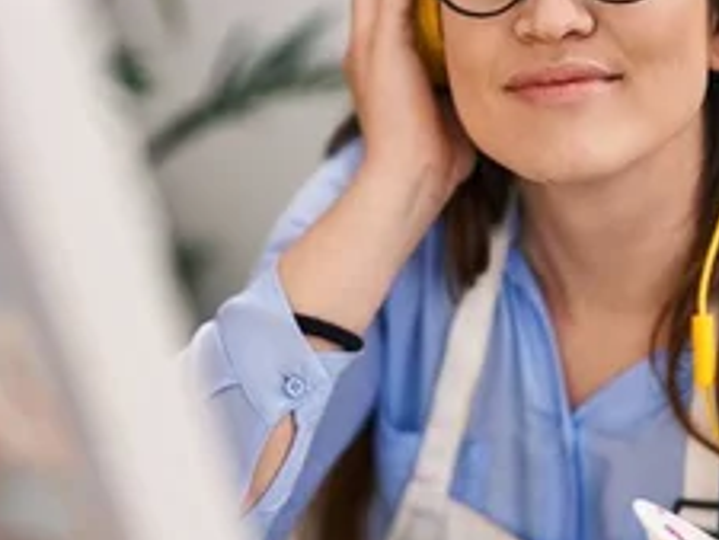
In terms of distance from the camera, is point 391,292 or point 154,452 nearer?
point 154,452

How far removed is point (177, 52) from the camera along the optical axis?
2.55 meters

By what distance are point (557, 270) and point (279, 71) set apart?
0.93 m

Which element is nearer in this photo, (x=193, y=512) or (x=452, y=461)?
(x=193, y=512)

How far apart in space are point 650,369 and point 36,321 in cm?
94

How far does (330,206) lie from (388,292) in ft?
0.24

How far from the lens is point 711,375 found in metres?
1.37

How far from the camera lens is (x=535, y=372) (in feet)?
4.91

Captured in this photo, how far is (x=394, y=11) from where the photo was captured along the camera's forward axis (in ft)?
4.66

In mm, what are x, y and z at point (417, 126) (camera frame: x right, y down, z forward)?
(37, -93, 1433)

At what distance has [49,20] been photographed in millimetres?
527

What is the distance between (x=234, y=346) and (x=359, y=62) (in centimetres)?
21

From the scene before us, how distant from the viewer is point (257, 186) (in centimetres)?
261

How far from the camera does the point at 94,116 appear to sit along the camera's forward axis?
21.4 inches

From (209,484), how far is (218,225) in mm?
2071

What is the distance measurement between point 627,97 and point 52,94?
81cm

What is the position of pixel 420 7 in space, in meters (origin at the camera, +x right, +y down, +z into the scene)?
(0.04, -0.17, 1.42)

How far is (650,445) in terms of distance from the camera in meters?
1.46

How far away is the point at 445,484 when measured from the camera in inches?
58.9

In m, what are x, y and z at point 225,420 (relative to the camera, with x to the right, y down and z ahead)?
(-0.08, 0.09, 1.37)

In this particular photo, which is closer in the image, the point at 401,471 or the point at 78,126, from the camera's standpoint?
the point at 78,126
